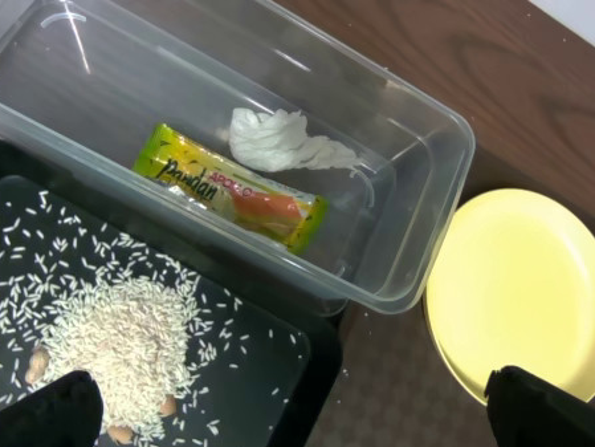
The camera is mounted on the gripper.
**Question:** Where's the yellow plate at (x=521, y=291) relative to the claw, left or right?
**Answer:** Right, no doubt.

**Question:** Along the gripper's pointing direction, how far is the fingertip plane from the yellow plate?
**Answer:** Roughly 23.9 cm.

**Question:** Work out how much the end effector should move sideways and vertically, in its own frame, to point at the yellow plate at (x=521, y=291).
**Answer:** You'd move 19.7 cm to the right and 12.9 cm down.

